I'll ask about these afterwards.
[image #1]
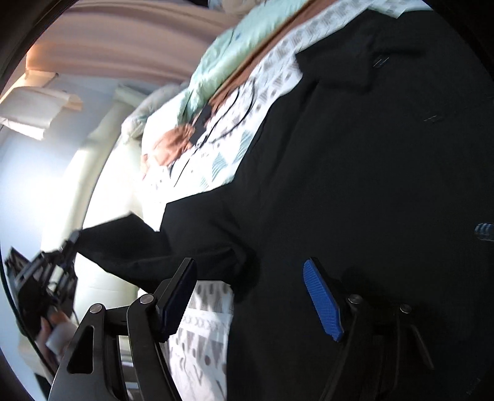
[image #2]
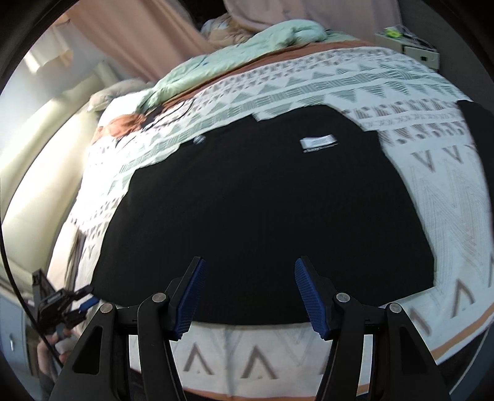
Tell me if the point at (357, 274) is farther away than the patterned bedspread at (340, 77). No
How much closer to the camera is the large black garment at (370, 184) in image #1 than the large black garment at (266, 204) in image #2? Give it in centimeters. 11.1 cm
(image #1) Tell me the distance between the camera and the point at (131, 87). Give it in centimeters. 106.4 cm
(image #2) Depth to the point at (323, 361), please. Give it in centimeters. 12.5 cm
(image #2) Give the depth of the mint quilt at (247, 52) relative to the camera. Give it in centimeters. 75.2 cm
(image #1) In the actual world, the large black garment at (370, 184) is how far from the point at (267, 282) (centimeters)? 12.2 cm
